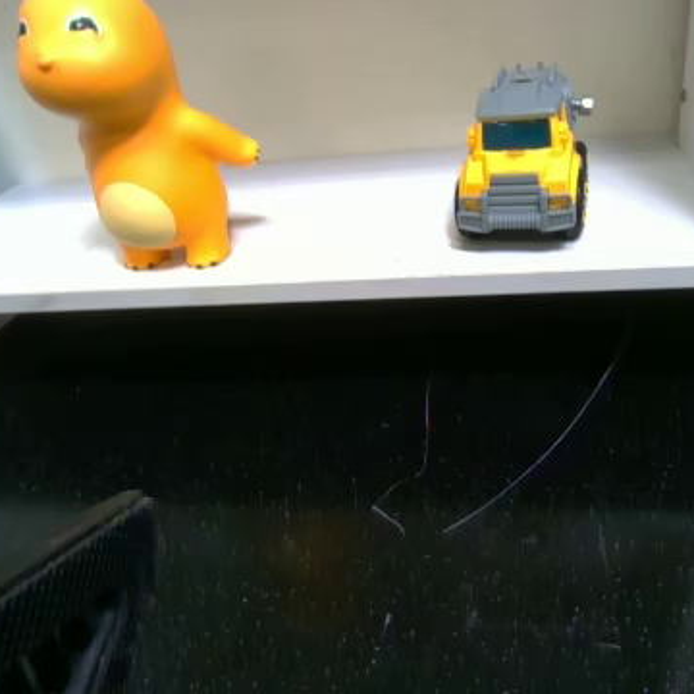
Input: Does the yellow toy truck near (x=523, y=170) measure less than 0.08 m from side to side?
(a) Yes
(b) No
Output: a
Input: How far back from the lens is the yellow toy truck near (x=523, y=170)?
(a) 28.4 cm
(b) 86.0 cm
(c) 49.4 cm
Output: a
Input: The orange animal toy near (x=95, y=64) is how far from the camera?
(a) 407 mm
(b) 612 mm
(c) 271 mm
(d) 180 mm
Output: c
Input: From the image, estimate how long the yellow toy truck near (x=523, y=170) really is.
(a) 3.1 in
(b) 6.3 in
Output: a
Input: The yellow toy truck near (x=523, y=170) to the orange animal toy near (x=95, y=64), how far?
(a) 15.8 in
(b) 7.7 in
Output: b
